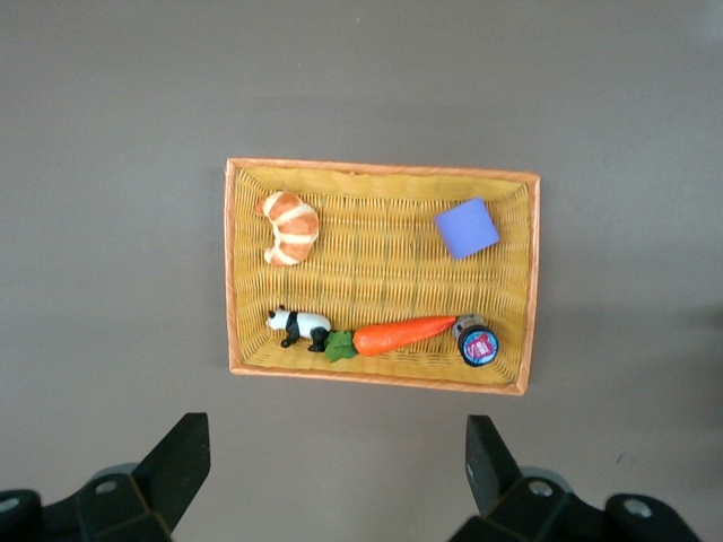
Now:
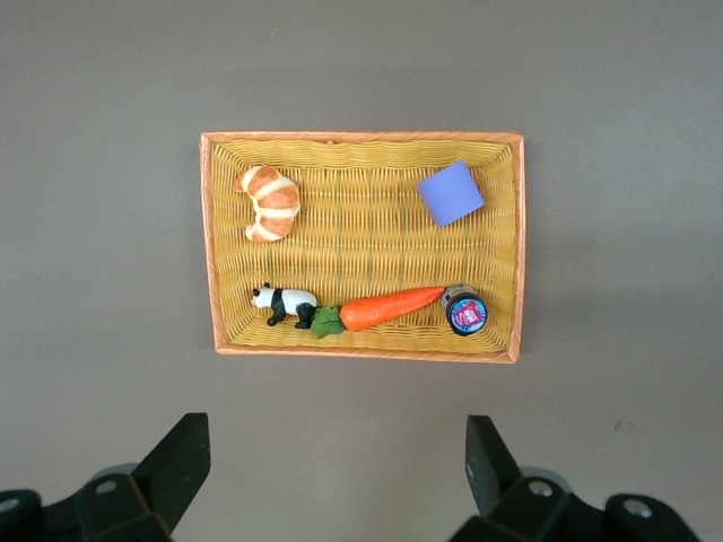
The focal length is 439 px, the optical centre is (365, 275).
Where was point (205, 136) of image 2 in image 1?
[230, 161]
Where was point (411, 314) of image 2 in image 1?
[422, 342]
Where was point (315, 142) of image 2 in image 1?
[338, 172]
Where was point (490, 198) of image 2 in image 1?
[504, 232]
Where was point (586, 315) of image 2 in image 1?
[593, 349]
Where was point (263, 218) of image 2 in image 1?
[283, 243]
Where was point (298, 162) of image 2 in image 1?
[319, 189]
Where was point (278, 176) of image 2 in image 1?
[299, 203]
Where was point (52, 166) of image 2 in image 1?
[77, 182]
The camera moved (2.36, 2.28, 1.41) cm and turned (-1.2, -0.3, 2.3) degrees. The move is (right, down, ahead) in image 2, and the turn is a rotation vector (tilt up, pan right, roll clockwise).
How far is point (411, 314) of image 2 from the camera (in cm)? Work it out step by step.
In image 1: (422, 342)
Lens distortion: small
Corrected for the turn = (422, 342) rotated by (1.2, 0.3, -2.3) degrees = (427, 330)
Parallax in x = 427 - 411 = 16 px
Pixels from centre = 427 - 365 = 62 px
Depth = (focal length * move right - pixels from centre * move ahead) / parallax = (439 * 2.36 - 62 * 1.41) / 16 = (1036.04 - 87.42) / 16 = 948.62 / 16 = 59.3 cm
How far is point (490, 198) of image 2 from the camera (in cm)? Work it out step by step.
In image 1: (504, 232)
Lens distortion: small
Corrected for the turn = (504, 232) rotated by (1.2, 0.3, -2.3) degrees = (505, 217)
Parallax in y = 217 - 198 = 19 px
Pixels from centre = 217 - 275 = -58 px
Depth = (focal length * move down - pixels from centre * move ahead) / parallax = (439 * 2.28 - (-58) * 1.41) / 19 = (1000.92 - (-81.78)) / 19 = 1082.7 / 19 = 57.0 cm
